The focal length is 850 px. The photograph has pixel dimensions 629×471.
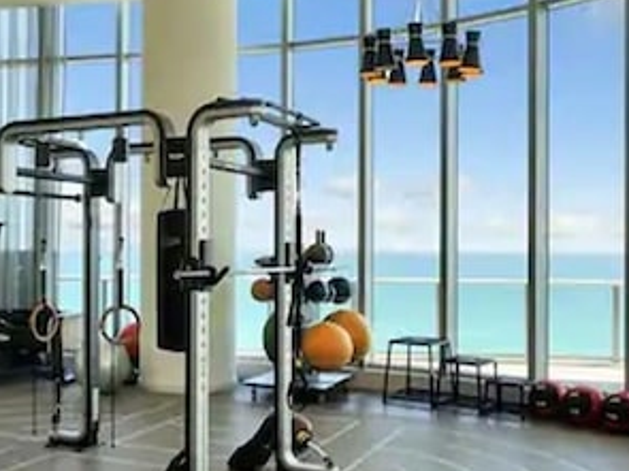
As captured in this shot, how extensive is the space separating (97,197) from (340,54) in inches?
172

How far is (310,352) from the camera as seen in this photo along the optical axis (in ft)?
25.7

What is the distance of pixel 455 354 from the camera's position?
8.37 m

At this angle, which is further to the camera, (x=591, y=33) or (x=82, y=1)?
(x=82, y=1)

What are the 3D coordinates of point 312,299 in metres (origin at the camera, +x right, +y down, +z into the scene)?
(-0.02, 0.43, 5.69)

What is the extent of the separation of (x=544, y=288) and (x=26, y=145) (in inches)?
190

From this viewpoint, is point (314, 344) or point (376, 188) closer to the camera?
point (314, 344)

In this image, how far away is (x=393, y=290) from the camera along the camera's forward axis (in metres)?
9.41

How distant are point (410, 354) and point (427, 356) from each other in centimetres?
39

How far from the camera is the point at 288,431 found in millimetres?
5542

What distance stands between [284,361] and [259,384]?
2638 mm

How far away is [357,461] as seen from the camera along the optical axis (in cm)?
592

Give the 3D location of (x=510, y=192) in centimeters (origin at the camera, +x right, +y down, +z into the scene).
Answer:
(190, -41, 838)

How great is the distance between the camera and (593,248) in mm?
7893

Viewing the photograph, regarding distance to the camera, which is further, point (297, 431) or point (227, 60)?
point (227, 60)

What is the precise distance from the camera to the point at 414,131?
9035mm

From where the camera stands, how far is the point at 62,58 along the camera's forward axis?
35.3 ft

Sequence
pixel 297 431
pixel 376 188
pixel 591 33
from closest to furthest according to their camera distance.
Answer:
1. pixel 297 431
2. pixel 591 33
3. pixel 376 188

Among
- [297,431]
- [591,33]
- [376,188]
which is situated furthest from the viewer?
[376,188]

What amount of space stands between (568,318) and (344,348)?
224 cm

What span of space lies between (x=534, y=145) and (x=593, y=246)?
3.49ft

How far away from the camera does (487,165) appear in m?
8.74

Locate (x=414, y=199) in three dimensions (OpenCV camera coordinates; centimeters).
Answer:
(105, -38, 906)
